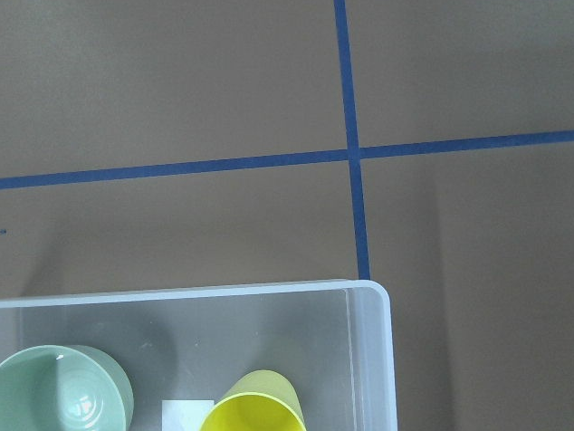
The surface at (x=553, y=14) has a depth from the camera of 0.370 m.
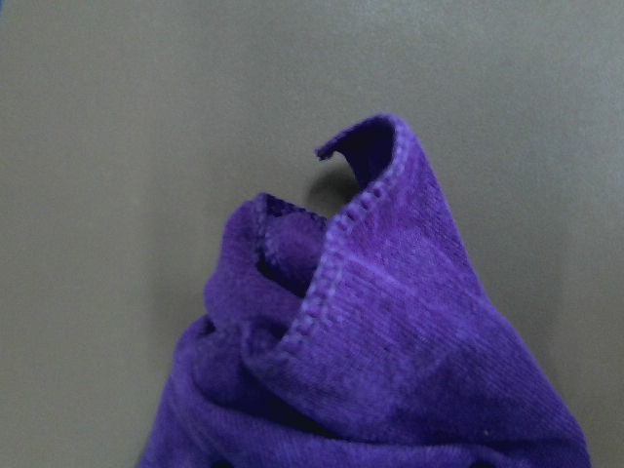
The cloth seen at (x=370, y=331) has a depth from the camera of 0.116 m.
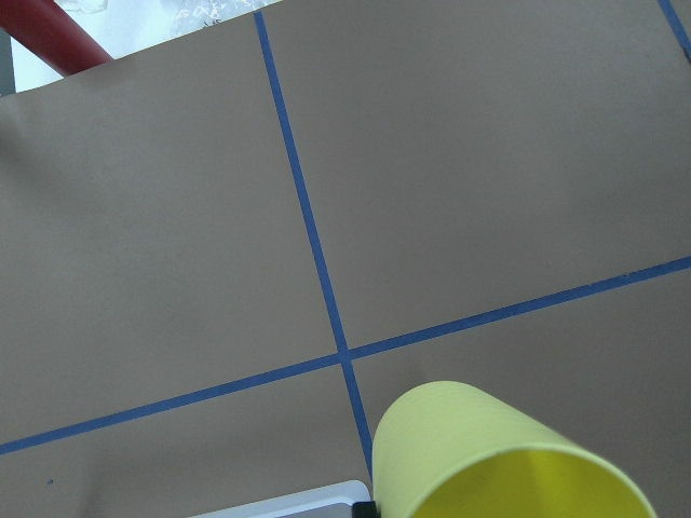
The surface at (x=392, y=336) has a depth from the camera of 0.474 m.
